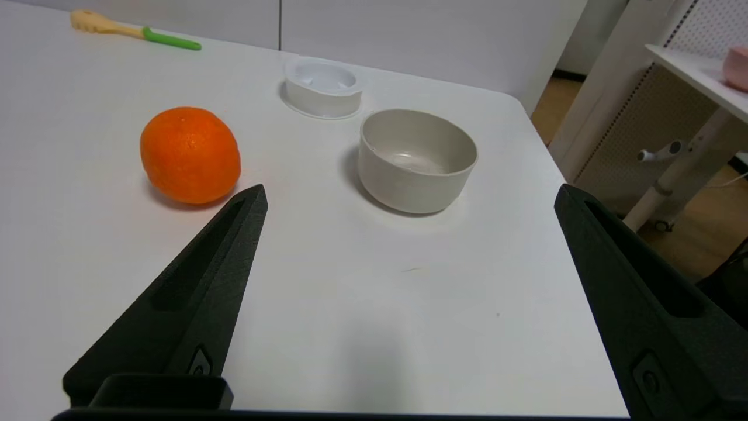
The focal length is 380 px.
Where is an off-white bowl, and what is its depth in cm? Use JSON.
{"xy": [416, 151], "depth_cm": 42.5}
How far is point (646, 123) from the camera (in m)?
1.444
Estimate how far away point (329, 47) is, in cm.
59.8
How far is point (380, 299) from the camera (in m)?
0.283
